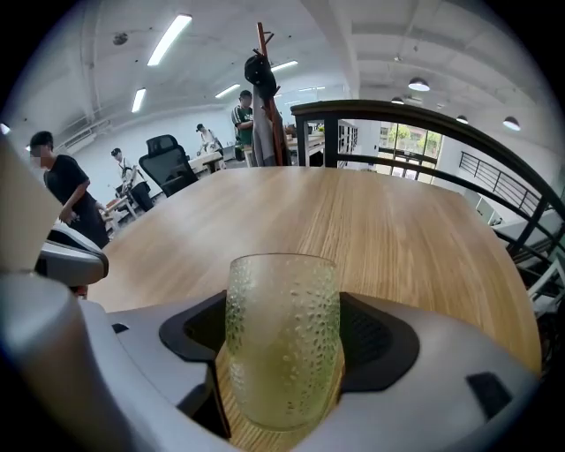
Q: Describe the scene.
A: A gripper holds a textured, translucent cup over a wooden table in a bright, white-walled room. Several people stand in the background near desks, an office chair and a coat rack. A black railing runs along the far side of the table to the right.
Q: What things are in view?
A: Cup, gripper, wooden table, office chair, coat rack, black railing, people, ceiling lights
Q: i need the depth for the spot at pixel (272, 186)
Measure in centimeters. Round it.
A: It's roughly 38 cm from the lens.
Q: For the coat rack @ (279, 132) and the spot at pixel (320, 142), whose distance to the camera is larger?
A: Probably the spot at pixel (320, 142).
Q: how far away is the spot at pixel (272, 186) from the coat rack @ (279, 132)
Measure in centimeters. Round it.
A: About 67 cm.
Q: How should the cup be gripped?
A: Gently, by its sides, keeping it upright
